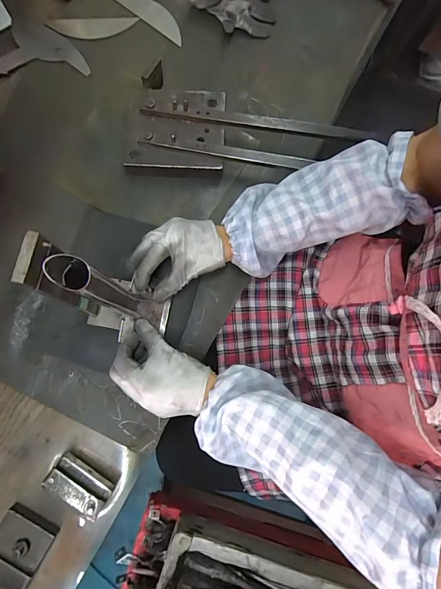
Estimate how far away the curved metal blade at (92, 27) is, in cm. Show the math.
Edges: (47, 24), (138, 21)
Physical span ≈ 14.9 cm
Span in the image = √((138 - 47)² + (24 - 21)²) = 91 px
Focal length ≈ 350 px
Depth = focal length · physical span / span in the image = 350 · 14.9 / 91 = 57.3 cm
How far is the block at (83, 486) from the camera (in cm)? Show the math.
Edges: (53, 466), (105, 505)
Physical span ≈ 7.5 cm
Span in the image = √((105 - 53)² + (505 - 466)²) = 65 px
Depth = focal length · physical span / span in the image = 350 · 7.5 / 65 = 40.4 cm
